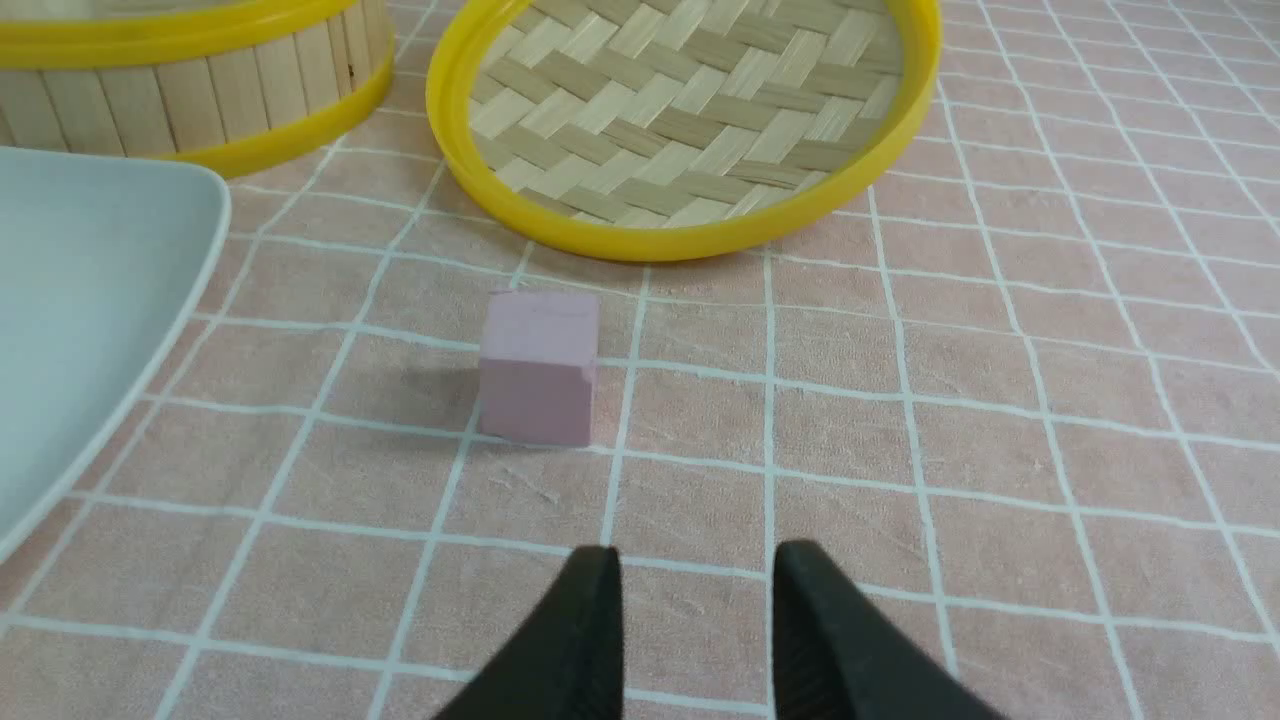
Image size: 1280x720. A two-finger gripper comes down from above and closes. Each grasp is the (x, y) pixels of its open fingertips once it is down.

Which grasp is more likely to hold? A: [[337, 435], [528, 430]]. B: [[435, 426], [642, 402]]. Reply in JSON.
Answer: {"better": "B", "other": "finger_hits_object"}

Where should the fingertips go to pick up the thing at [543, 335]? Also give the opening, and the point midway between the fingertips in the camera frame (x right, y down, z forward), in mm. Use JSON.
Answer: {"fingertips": [[453, 383], [628, 394]], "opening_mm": 56, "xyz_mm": [-38, 4, 290]}

